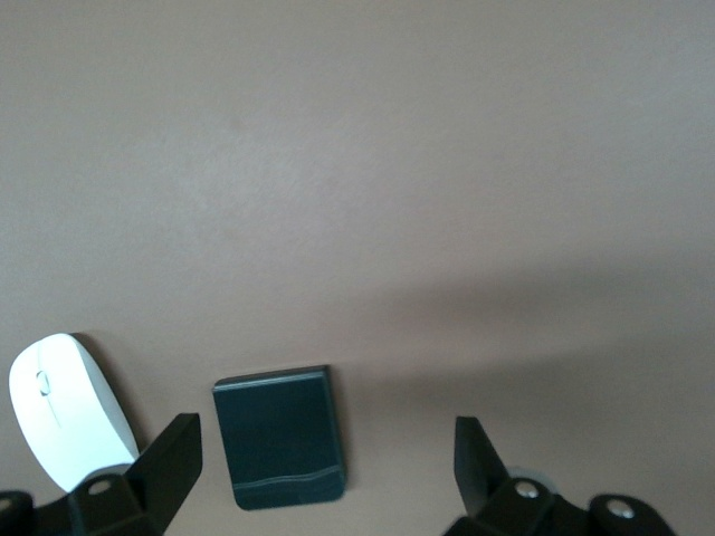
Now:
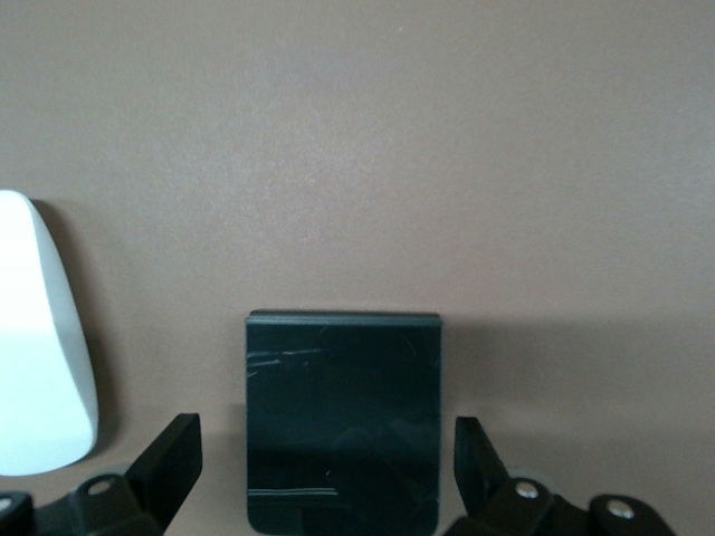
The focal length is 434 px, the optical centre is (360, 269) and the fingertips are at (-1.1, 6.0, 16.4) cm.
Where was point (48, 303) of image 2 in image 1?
[97, 398]
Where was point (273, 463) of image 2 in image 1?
[244, 468]
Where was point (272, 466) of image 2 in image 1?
[244, 469]
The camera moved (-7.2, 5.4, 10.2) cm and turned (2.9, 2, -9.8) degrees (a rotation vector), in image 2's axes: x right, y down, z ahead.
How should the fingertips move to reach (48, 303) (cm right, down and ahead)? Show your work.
Match in image 1: (97, 398)
Lens distortion: small
With the camera's turn undone = (97, 398) rotated by (-2.9, -2, 9.8) degrees = (51, 375)
Parallax in y = 375 - 303 = 72 px
Pixels from centre = 375 - 269 = 106 px
Depth = (focal length * move down - pixels from centre * move ahead) / parallax = (434 * 5.4 - 106 * 10.2) / 72 = (2343.6 - 1081.2) / 72 = 1262.4 / 72 = 17.5 cm
Right of the camera = (x - centre x) * depth / focal length = (48 - 360) * 17.5 / 434 = -12.6 cm
Down from the camera = (y - centre y) * depth / focal length = (303 - 269) * 17.5 / 434 = 1.4 cm
From the fingertips = (right, down, depth) - fingertips = (-12.6, 1.4, 17.5) - (-1.1, 6.0, 16.4) = (-11.5, -4.6, 1.1) cm
If I closed now, would that point be between the fingertips? no
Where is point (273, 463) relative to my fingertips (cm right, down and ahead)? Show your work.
Match in image 1: (244, 468)
Lens distortion: small
With the camera's turn undone = (244, 468) rotated by (-2.9, -2, 9.8) degrees = (189, 473)
Parallax in x = 189 - 273 = -84 px
Pixels from centre = 189 - 360 = -171 px
Depth = (focal length * move right - pixels from centre * move ahead) / parallax = (434 * (-7.2) - (-171) * 10.2) / (-84) = (-3124.8 - (-1744.2)) / (-84) = -1380.6 / (-84) = 16.4 cm
Right of the camera = (x - centre x) * depth / focal length = (273 - 360) * 16.4 / 434 = -3.3 cm
Down from the camera = (y - centre y) * depth / focal length = (463 - 269) * 16.4 / 434 = 7.3 cm
From the fingertips = (right, down, depth) - fingertips = (-3.3, 7.3, 16.4) - (-1.1, 6.0, 16.4) = (-2.2, 1.3, 0.0) cm
If I closed now, would that point be between the fingertips? maybe
